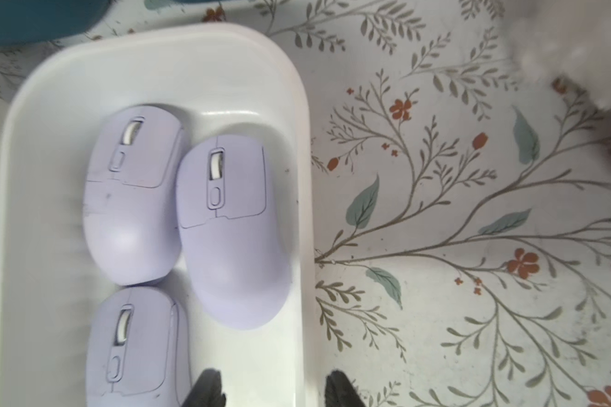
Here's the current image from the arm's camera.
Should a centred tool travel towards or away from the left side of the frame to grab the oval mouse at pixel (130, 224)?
towards
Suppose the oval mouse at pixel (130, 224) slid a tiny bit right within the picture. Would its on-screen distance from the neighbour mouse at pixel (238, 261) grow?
no
